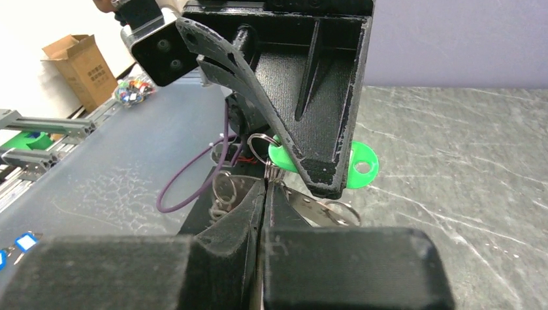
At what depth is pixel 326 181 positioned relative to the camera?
0.113 metres

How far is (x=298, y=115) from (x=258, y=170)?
1.248 feet

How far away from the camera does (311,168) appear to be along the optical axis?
0.380ft

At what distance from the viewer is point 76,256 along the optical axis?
3.3cm

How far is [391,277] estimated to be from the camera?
0.100 feet

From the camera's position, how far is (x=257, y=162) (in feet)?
1.694

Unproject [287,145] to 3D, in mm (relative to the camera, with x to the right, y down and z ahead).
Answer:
(6, -4, 122)

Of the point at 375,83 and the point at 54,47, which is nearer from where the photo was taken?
the point at 375,83

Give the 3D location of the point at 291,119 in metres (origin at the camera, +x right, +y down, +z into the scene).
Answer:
(0.008, -0.016, 0.128)

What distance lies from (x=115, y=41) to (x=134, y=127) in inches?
106.74

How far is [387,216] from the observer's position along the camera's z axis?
16.02 inches

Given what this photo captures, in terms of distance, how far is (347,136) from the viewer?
0.388 feet

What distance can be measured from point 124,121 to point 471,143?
2.520 ft

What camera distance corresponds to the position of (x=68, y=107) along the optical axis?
2.485m

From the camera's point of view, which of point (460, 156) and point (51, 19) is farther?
point (51, 19)

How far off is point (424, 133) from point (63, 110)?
286.7 centimetres

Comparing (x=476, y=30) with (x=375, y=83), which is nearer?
(x=476, y=30)
